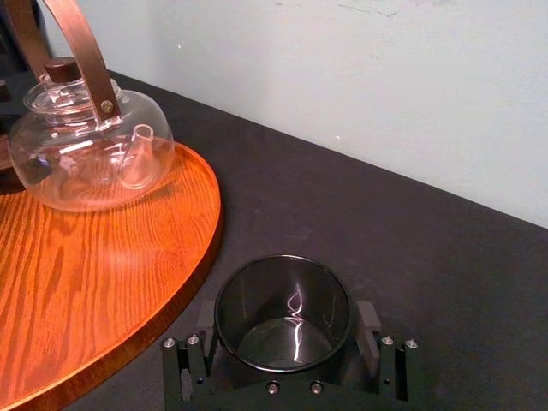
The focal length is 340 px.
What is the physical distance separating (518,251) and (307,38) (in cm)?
29.0

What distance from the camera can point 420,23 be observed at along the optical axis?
0.944ft

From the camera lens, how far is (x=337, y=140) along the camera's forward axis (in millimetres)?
408

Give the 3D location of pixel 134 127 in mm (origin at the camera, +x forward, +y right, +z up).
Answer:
(295, -125, 73)

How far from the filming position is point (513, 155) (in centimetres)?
28.9

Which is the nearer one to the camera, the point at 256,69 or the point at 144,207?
the point at 144,207

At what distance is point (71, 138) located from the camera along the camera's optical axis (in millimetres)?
279

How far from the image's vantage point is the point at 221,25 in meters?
0.442

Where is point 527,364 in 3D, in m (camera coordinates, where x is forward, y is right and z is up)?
(0.200, 0.151, -0.092)

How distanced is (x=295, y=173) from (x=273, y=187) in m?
0.035

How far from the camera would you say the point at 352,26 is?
1.077 feet

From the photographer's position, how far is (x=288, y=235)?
0.974ft

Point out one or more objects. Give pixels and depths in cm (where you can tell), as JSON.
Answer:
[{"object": "tray", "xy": [102, 282], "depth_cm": 25.4}, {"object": "glass", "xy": [283, 294]}]

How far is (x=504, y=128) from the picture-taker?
0.931ft

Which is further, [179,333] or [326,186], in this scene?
[326,186]

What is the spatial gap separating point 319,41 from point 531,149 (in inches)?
8.89

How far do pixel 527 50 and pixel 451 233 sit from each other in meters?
0.150

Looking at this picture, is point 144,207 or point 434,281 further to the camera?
point 144,207
